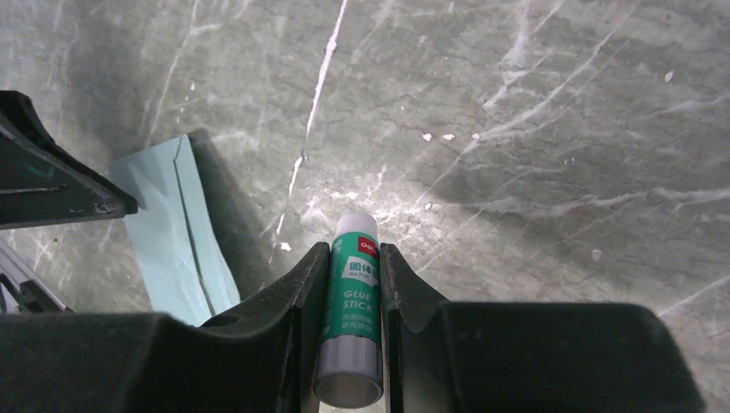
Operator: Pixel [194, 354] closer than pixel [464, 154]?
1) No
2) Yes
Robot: 2
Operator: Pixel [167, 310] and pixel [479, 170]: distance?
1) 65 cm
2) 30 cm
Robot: 2
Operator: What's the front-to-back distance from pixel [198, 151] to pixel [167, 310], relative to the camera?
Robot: 6 cm
